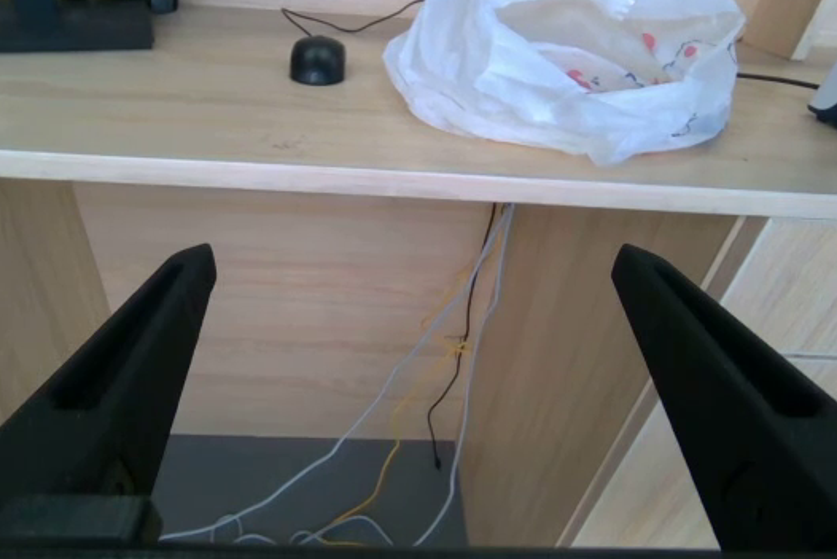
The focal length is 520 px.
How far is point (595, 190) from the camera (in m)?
0.359
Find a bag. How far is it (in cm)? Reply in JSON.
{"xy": [505, 46], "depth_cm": 30.5}
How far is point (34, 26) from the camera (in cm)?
51.0
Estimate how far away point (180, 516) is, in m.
1.070
